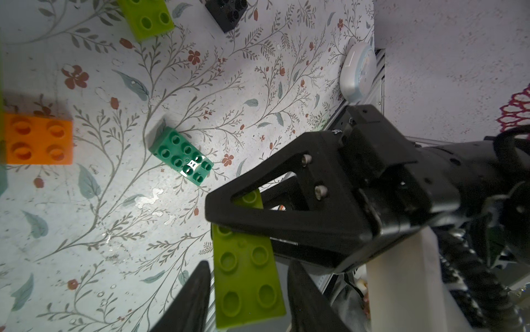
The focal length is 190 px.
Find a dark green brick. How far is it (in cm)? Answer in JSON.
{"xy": [180, 156], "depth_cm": 19.9}
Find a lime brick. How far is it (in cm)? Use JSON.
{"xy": [246, 299], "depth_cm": 8.0}
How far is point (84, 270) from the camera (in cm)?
18.4
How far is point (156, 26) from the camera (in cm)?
15.6
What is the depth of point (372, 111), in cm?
10.8
